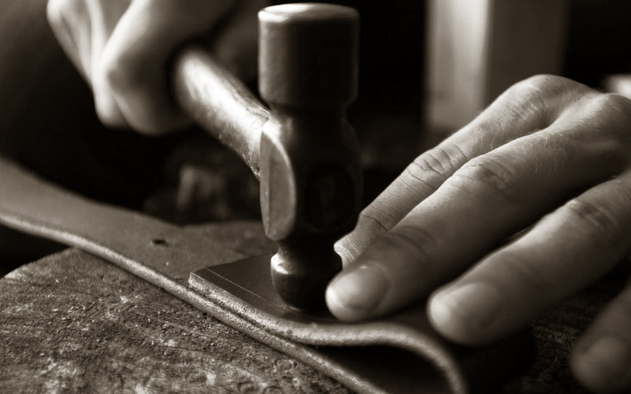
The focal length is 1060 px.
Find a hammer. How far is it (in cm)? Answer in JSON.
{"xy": [291, 134], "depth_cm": 31.0}
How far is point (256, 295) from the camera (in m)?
0.346
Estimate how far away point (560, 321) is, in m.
0.354
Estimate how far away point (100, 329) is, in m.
0.340
